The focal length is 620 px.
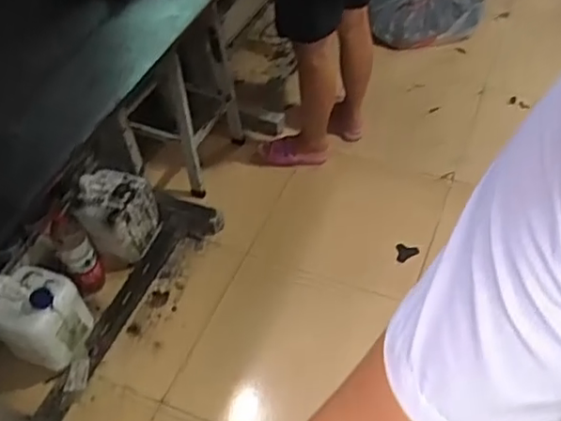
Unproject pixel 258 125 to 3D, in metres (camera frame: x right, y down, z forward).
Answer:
(-0.070, -0.277, 2.018)

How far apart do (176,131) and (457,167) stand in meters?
0.888

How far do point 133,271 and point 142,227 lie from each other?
161 millimetres

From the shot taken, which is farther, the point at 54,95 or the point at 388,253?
the point at 388,253

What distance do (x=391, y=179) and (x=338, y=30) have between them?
1.591 ft

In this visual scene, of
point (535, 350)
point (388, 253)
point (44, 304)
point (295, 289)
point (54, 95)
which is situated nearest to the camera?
point (535, 350)

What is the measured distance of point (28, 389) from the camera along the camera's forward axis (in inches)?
61.87

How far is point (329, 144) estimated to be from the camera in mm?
2010

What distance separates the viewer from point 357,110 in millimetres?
2035

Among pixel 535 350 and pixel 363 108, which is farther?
pixel 363 108

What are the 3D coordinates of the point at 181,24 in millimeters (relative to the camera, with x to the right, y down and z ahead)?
(-196, -369, 1234)

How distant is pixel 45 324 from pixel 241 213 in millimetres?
678

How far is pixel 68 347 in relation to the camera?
1.571 m

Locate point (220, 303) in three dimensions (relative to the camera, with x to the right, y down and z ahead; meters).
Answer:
(-0.174, 0.269, 1.800)

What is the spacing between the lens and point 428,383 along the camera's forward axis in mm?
293

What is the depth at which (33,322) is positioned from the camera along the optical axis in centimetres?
148.2

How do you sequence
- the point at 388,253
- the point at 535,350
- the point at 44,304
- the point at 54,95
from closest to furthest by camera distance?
the point at 535,350 → the point at 54,95 → the point at 44,304 → the point at 388,253

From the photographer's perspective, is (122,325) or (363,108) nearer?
(122,325)

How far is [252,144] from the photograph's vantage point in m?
2.063

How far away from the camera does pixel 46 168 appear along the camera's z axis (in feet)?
4.601

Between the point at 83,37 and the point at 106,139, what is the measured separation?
1.260ft

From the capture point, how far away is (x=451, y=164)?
197.7 cm

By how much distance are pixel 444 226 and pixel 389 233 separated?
0.201m
